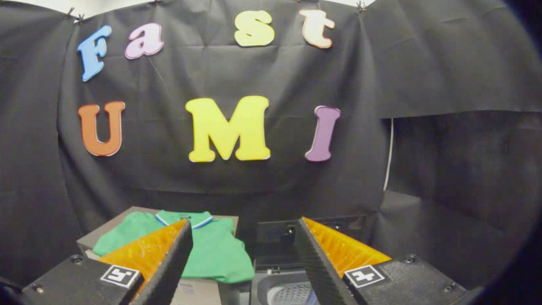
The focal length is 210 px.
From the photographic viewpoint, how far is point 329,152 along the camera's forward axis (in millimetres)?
984

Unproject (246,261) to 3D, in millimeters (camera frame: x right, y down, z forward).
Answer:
(-44, 270, 392)

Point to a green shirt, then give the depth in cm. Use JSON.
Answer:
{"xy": [216, 249], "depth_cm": 41.5}

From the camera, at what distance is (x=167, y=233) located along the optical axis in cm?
11.3

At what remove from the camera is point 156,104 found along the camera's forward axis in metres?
0.838

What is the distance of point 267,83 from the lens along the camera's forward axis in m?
0.894

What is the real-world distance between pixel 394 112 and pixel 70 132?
65.96 inches

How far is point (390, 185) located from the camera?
92.5 cm

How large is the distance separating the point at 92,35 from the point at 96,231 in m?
1.248

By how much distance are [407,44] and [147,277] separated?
1.074 m

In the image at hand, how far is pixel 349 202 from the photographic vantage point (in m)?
0.987

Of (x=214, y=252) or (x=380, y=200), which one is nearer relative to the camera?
(x=214, y=252)

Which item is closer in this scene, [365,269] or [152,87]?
[365,269]

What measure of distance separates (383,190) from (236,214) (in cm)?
74.7

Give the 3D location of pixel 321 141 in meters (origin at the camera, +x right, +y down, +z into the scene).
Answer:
(0.240, -0.057, 0.970)

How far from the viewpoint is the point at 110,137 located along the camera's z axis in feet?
2.700

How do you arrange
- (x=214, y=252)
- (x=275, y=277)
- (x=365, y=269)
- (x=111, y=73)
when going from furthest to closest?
(x=111, y=73) → (x=275, y=277) → (x=214, y=252) → (x=365, y=269)

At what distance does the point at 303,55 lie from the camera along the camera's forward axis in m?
0.890
